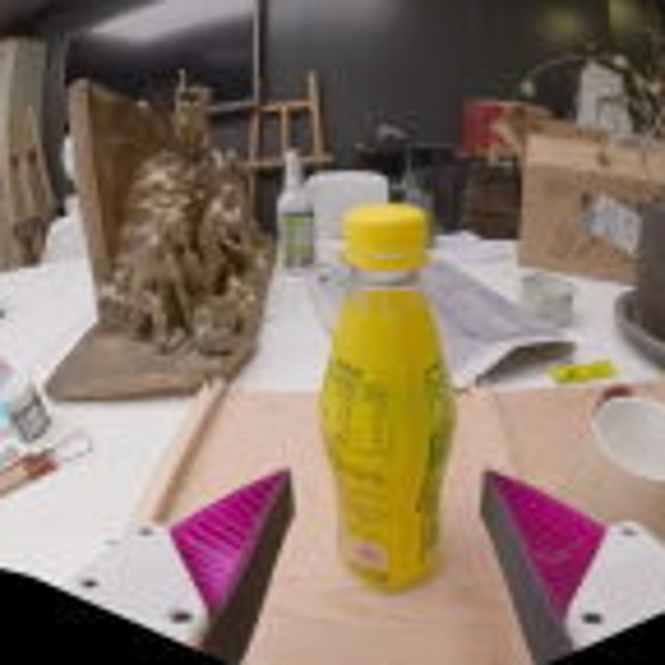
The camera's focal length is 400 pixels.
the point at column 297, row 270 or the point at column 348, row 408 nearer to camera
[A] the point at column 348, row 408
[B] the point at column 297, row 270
[A]
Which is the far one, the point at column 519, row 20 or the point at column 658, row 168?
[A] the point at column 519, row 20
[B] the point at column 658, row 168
[A]
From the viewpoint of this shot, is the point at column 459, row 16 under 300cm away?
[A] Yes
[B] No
[A]
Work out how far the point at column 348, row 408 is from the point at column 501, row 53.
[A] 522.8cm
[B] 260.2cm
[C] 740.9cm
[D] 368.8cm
[B]
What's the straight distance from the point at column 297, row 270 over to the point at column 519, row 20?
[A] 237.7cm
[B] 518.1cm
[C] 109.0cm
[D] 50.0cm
[A]
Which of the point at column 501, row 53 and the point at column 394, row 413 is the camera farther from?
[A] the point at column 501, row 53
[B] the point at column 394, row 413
[A]
